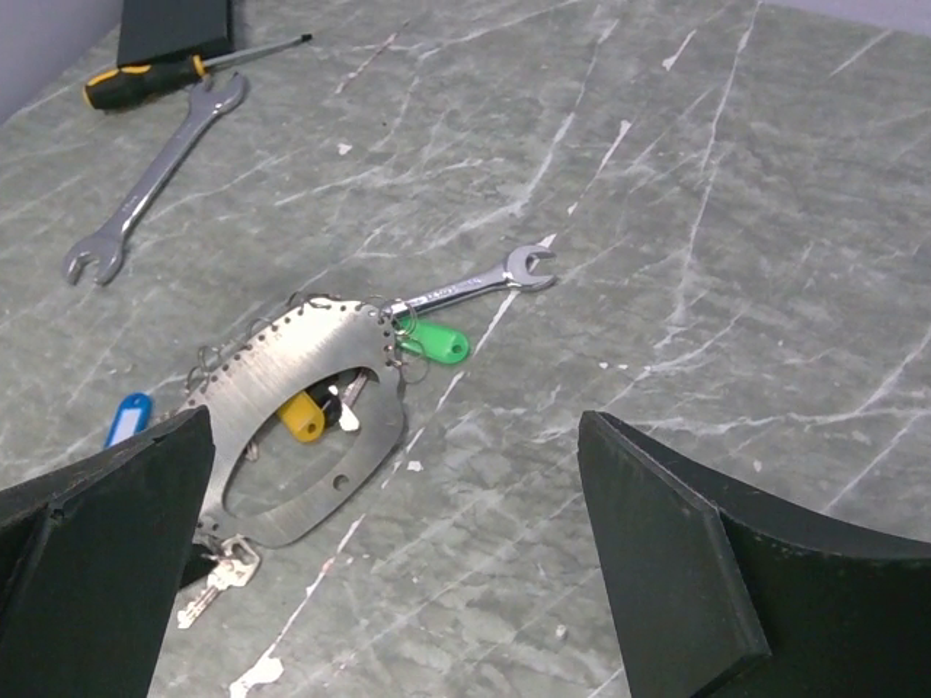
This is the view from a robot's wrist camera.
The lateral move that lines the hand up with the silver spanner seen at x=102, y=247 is 22.9cm to the left.
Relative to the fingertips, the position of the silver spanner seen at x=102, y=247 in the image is higher.
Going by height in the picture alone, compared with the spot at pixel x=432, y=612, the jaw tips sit higher.
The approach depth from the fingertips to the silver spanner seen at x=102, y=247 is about 27.0cm.
